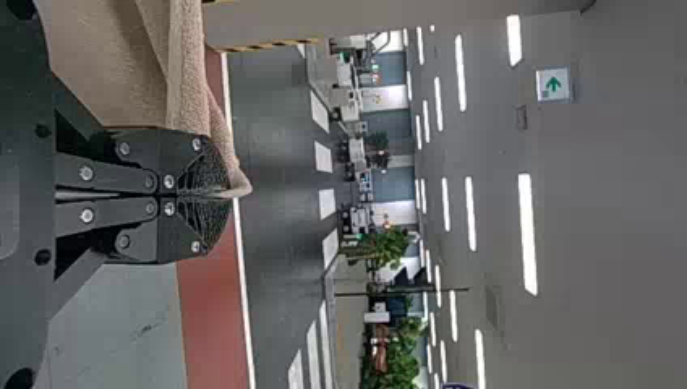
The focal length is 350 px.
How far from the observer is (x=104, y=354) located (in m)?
1.449

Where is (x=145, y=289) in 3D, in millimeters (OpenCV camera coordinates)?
(-1005, 475, 1722)

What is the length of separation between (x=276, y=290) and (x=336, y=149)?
19.642 ft

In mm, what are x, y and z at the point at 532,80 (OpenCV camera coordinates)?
(1770, -1089, 3373)

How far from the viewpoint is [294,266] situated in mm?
4569

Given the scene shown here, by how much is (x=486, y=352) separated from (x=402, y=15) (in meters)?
5.360

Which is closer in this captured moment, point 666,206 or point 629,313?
point 666,206

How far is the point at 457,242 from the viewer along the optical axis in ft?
24.568

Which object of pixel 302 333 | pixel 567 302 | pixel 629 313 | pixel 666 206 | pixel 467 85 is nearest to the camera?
pixel 666 206

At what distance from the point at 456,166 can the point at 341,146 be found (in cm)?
396.2

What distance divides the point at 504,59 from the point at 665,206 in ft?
8.994

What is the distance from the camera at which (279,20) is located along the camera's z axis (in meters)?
2.275

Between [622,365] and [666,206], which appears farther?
[622,365]

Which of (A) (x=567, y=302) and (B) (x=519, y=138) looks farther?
(B) (x=519, y=138)

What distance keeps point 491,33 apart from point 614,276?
3.349 metres

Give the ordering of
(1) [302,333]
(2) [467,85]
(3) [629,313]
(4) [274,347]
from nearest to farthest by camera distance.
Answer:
(3) [629,313]
(4) [274,347]
(1) [302,333]
(2) [467,85]

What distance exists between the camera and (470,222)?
20.202ft

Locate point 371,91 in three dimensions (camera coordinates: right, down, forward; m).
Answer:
(0.709, -3.131, 10.851)

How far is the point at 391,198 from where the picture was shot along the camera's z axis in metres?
11.090

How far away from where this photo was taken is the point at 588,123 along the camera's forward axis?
98.34 inches

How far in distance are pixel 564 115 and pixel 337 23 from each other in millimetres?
1948

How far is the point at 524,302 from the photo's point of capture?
12.989ft

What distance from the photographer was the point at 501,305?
15.816 feet
